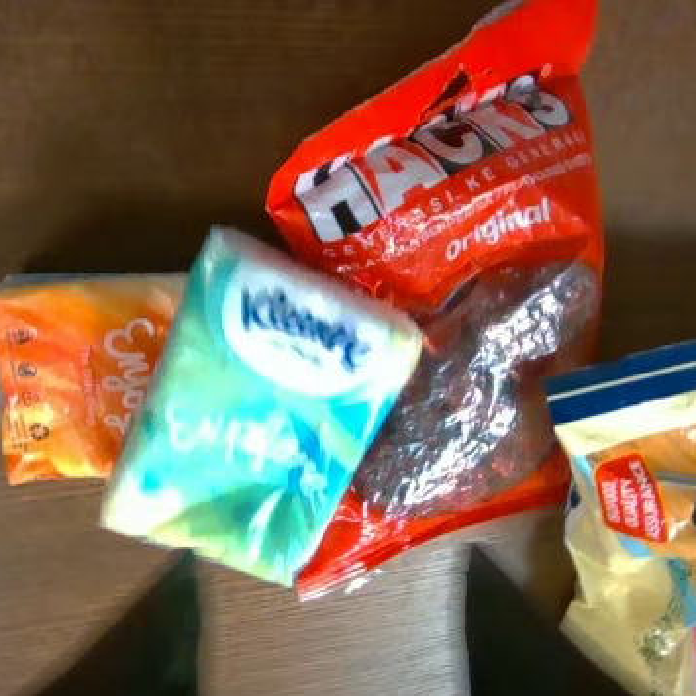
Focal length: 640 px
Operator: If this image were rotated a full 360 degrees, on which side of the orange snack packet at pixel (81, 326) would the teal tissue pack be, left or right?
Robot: Right.
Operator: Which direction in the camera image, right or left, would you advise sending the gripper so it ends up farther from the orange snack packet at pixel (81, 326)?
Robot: Right.
